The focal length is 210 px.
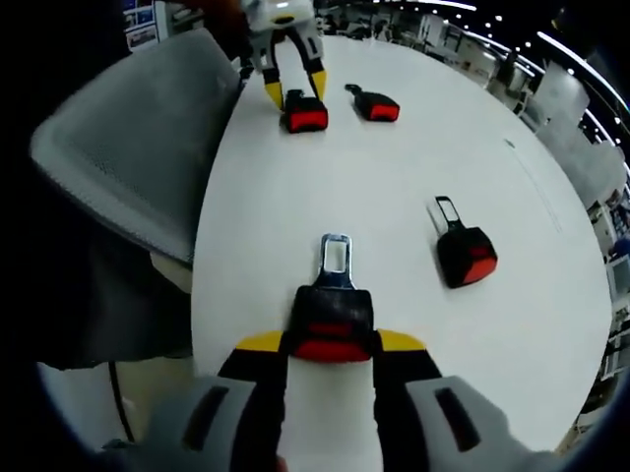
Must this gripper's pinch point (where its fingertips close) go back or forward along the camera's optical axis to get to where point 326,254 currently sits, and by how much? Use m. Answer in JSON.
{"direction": "forward", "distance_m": 0.036}

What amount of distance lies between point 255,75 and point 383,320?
557 mm

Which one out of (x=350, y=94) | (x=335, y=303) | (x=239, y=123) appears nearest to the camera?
(x=335, y=303)

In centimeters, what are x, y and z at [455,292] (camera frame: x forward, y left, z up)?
(15.0, -11.6, -4.5)

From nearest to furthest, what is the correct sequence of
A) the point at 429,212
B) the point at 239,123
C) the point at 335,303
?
the point at 335,303 < the point at 429,212 < the point at 239,123

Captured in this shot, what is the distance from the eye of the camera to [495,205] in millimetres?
205

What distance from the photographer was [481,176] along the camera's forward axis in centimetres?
22.9

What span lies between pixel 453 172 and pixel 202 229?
0.296 m

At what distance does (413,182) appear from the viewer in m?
0.206

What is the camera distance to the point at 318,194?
0.618 ft

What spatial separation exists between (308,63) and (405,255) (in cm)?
26.8

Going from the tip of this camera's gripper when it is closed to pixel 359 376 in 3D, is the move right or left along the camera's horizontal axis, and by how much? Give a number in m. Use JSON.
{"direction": "right", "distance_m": 0.022}

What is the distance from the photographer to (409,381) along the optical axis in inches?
2.34

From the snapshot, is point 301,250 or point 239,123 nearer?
point 301,250

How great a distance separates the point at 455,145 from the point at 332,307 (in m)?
0.319

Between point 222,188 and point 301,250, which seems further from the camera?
point 222,188

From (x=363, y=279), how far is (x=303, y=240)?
0.184 ft

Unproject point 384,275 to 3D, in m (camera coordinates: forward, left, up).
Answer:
(0.155, -0.049, -0.027)

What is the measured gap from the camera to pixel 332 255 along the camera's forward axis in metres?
0.161

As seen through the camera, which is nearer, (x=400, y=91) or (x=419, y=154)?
(x=419, y=154)

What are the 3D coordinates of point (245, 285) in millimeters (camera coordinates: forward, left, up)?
(146, 57, -33)

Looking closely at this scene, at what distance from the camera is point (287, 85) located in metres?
0.326

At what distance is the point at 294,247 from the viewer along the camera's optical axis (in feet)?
0.534

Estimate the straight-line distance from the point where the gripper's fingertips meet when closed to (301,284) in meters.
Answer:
0.042

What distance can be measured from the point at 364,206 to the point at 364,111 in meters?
0.172

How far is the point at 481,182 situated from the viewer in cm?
22.3

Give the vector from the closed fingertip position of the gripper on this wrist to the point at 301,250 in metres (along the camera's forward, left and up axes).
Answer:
(0.036, 0.020, 0.055)
